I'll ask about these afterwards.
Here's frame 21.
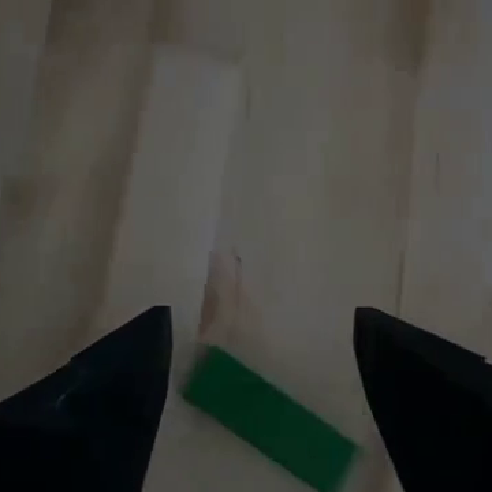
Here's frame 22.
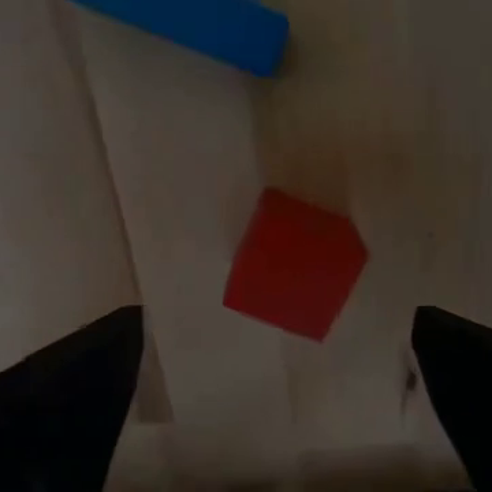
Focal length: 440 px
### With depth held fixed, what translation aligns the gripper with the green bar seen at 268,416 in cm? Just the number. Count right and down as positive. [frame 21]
[0.8, 7.3]

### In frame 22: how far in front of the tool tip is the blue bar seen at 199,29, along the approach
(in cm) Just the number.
1.2

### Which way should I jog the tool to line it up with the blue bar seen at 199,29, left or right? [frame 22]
left

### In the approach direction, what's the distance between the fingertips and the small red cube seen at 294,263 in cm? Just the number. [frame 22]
1.4

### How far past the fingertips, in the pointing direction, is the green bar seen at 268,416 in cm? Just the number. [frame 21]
5.0

